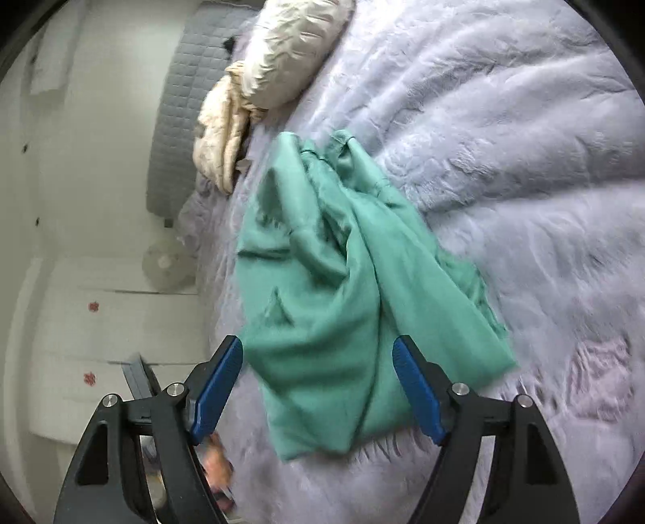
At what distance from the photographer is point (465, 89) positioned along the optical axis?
127mm

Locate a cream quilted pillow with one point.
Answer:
[290, 53]

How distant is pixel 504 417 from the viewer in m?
0.053

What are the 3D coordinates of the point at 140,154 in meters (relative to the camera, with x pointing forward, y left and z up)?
(1.389, 1.367, 0.915)

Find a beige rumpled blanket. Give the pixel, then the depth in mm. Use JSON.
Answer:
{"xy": [220, 133], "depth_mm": 656}

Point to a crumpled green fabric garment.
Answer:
[347,290]

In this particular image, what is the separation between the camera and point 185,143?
1.365 metres

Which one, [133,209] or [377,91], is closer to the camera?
[377,91]

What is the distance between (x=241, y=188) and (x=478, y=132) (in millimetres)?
622

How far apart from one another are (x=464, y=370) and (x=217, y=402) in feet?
0.422

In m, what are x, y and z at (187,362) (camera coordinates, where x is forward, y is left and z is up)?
(1.949, 1.187, -0.812)

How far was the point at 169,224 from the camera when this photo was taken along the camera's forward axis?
206.9 cm

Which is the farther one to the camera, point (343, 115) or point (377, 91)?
point (343, 115)

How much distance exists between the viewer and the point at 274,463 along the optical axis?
371 millimetres

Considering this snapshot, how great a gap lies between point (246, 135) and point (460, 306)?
0.774 m

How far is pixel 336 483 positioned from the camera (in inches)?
8.90

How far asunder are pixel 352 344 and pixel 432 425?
0.361 feet

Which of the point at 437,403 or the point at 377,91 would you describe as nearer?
the point at 437,403

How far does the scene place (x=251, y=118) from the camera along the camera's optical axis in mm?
597

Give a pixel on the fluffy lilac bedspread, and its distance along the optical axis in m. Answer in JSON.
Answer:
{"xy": [504, 169], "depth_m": 0.115}

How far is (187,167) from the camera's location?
1.505 metres
